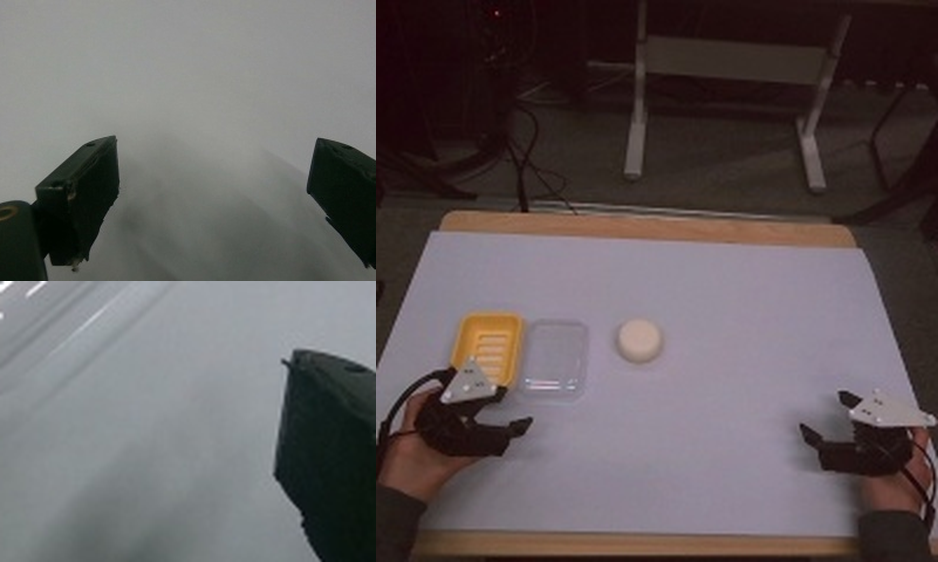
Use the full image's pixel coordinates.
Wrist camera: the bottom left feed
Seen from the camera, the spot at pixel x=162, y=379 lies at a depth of 16 centimetres.
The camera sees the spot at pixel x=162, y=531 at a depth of 14 centimetres.
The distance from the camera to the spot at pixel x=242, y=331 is 17 centimetres.
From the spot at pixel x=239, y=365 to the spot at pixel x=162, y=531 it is 5 centimetres.
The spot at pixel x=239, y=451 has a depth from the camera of 15 centimetres.
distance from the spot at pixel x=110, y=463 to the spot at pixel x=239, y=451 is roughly 3 centimetres
